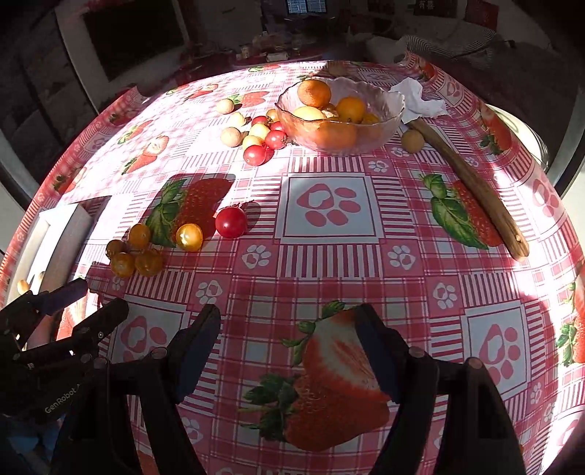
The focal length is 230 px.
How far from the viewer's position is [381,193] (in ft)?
0.541

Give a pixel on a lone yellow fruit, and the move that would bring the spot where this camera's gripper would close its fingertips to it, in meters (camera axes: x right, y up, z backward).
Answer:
(412, 141), offset (0.123, 0.143, -0.048)

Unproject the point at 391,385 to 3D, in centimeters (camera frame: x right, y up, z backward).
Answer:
(3.8, -5.0, -6.5)

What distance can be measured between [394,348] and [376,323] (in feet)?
0.059

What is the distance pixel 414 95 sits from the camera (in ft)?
0.641

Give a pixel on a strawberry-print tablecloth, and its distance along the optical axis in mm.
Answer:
(366, 263), 137 mm

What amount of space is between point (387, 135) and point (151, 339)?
0.798 feet

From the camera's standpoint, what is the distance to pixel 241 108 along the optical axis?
11.30 inches

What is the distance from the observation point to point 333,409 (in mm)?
96

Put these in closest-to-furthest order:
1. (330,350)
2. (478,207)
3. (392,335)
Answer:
(392,335) → (330,350) → (478,207)

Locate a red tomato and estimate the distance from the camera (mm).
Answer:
(231, 222), 147 mm

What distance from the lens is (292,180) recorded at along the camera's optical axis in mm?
184

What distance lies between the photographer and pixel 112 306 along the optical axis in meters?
0.120

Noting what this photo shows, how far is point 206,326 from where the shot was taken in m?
0.093

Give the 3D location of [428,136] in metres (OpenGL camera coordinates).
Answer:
(0.160, 0.128, -0.193)

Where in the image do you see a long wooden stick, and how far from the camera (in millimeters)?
(472, 186), 151 millimeters

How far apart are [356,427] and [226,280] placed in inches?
4.76

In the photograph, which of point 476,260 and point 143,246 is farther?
point 143,246

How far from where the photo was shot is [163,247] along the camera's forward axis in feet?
0.545

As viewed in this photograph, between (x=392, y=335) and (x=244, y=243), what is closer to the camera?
(x=392, y=335)

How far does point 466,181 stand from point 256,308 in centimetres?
21.6
